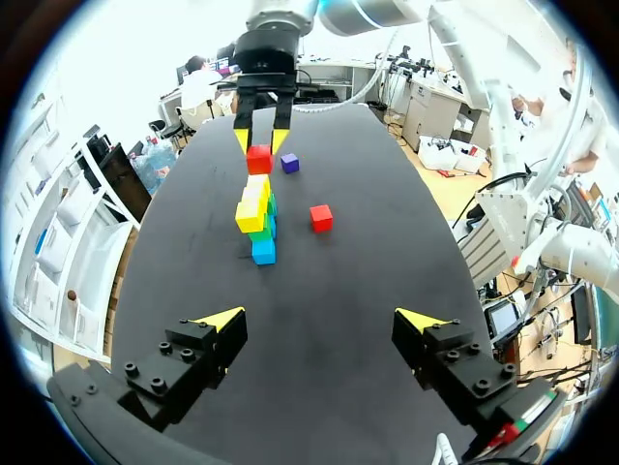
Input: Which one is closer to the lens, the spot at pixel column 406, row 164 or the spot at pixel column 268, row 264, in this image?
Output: The spot at pixel column 268, row 264.
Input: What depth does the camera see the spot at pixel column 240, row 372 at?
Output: Around 0.22 metres.
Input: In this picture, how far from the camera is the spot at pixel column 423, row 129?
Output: Around 1.63 metres.
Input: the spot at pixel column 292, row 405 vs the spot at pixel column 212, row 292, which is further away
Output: The spot at pixel column 212, row 292.
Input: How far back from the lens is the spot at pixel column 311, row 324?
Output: Around 0.26 metres.
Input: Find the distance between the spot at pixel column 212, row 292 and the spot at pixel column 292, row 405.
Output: Around 0.21 metres.
